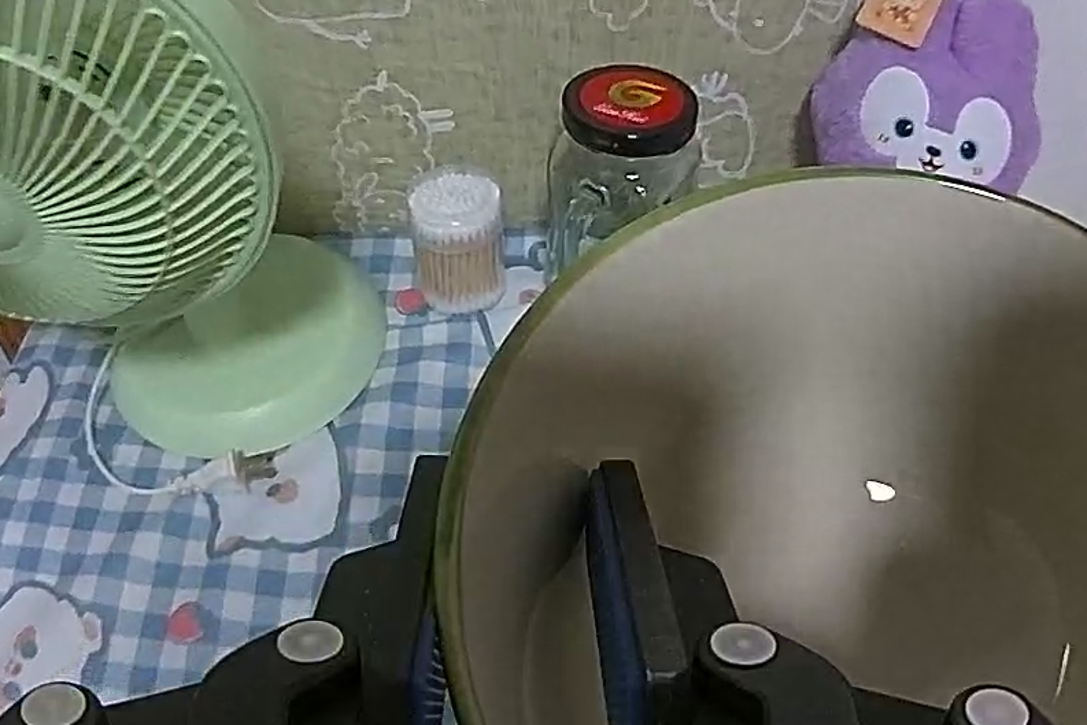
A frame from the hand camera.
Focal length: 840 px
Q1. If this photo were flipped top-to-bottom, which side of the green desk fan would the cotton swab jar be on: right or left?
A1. right

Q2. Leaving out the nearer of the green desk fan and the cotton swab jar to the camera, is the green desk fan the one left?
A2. no

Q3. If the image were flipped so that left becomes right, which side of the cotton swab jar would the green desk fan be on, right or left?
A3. right

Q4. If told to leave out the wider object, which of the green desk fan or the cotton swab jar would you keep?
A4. the cotton swab jar

